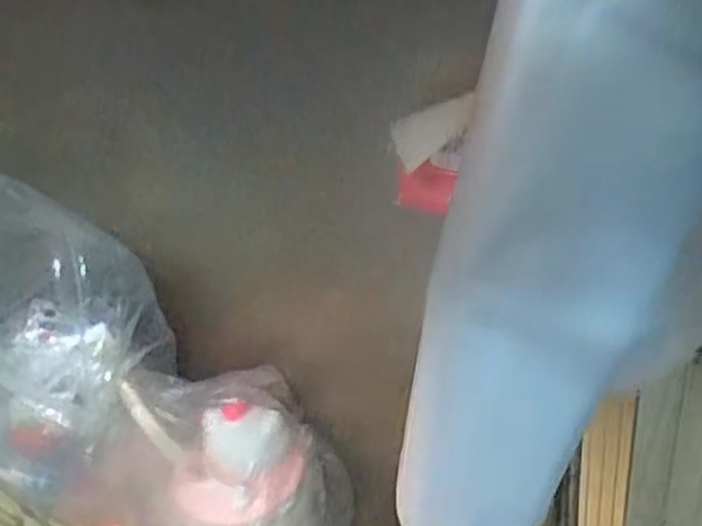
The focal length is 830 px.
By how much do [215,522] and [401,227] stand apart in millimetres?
244

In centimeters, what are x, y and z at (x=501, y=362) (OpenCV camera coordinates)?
(6.2, 4.1, 33.9)

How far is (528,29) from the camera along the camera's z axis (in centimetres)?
24.0

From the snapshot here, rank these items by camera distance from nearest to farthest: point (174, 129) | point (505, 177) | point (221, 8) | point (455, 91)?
point (505, 177) → point (455, 91) → point (221, 8) → point (174, 129)

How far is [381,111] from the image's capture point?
0.410 m

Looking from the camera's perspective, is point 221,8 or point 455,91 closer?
point 455,91

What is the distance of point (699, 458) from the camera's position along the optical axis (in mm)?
1604

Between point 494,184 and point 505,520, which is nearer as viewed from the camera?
point 494,184

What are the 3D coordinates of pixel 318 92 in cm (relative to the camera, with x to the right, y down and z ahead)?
(-1.6, -8.7, 43.0)

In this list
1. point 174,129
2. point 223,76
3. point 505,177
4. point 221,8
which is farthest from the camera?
point 174,129

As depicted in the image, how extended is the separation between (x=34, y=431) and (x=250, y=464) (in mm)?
142

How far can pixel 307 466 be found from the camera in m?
0.593

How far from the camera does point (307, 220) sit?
1.870 ft

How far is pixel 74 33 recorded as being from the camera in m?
0.536

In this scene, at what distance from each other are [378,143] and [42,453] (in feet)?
1.068

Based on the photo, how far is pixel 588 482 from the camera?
553mm

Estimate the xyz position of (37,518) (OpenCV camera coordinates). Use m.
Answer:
(-0.234, 0.193, 0.655)

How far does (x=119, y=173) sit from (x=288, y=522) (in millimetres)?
276

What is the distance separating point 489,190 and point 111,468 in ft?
1.303

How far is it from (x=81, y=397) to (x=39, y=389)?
0.085 feet

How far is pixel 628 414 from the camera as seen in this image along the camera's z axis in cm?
49.3

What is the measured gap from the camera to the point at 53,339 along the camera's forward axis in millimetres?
581
